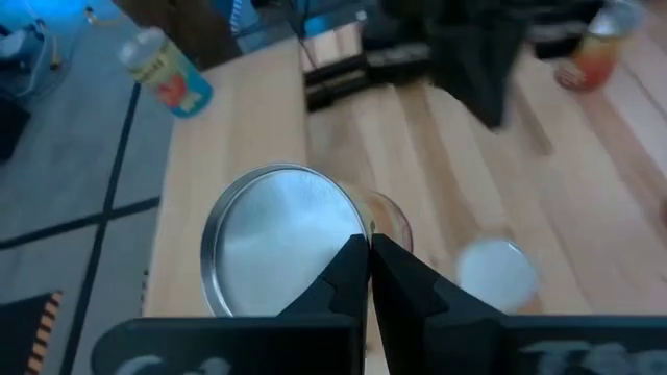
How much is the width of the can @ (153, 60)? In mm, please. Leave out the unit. 58
